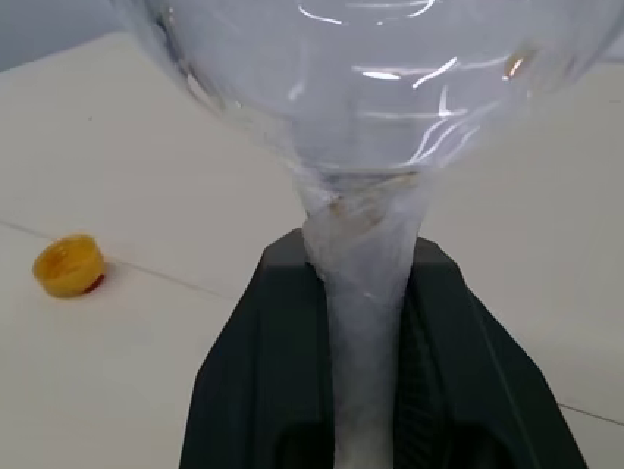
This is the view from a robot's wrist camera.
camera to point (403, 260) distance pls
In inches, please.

2.9in

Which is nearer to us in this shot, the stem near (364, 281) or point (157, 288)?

the stem near (364, 281)

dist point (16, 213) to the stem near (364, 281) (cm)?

35.8cm

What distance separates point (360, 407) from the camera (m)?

0.077m

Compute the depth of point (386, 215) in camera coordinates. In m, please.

0.072m

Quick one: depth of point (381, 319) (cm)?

7.5cm

